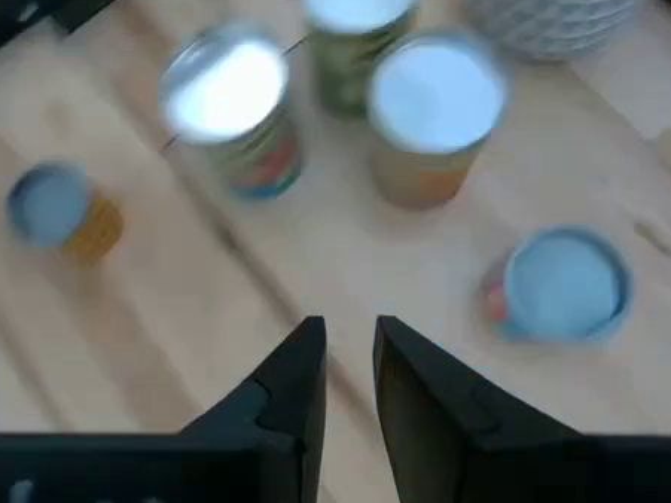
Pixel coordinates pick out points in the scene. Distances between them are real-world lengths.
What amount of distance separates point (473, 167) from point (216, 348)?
0.243 meters

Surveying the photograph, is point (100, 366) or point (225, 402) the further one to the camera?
point (100, 366)

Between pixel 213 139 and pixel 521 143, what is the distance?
0.247m

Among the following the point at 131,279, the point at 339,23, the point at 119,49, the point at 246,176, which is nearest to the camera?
the point at 339,23

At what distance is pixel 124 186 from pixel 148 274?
7.9 cm

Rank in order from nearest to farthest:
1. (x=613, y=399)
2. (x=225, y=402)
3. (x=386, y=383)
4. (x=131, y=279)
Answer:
1. (x=225, y=402)
2. (x=386, y=383)
3. (x=613, y=399)
4. (x=131, y=279)

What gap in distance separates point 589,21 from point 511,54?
0.059 m

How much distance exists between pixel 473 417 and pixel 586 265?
23.8cm

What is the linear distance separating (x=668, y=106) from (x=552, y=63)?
91 millimetres

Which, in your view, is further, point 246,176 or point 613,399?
point 613,399

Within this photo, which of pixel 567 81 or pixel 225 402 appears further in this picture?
pixel 567 81

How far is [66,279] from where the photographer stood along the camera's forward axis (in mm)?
387

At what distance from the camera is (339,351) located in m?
0.363

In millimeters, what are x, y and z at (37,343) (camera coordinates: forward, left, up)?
(378, 242, -74)

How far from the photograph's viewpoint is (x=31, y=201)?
34.6 cm

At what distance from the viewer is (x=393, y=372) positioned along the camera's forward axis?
0.088 metres

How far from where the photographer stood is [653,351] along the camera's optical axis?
1.149 feet

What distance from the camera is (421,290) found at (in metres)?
0.367

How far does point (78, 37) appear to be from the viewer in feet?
1.409

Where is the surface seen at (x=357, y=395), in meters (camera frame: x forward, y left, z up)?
(0.357, -0.016, -0.105)

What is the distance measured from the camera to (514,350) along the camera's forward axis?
35.6 cm

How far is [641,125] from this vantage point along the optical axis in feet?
1.253

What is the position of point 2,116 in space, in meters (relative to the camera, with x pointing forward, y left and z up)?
(0.419, 0.302, 0.122)
